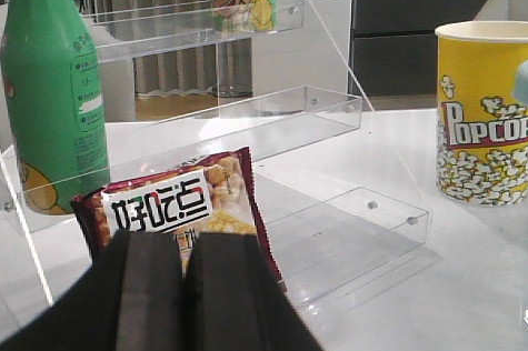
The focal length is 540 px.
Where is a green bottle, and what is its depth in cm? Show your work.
Position in the image: (55, 72)
Edges: (0, 64), (96, 50)
Apparent size = sqrt((96 - 0)^2 + (64 - 50)^2) = 97 px
True size: about 6.4 cm
Distance = focal length * true size / apparent size = 540 * 6.4 / 97 = 35.6 cm
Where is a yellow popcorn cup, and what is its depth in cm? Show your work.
Position in the image: (488, 111)
Edges: (487, 21), (487, 206)
Apparent size = 206 - 21 = 185 px
True size: about 19.8 cm
Distance = focal length * true size / apparent size = 540 * 19.8 / 185 = 57.8 cm
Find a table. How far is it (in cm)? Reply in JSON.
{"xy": [452, 350], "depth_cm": 37.8}
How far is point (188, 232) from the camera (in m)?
0.38
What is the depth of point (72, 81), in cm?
36.1
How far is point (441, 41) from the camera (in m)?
0.56
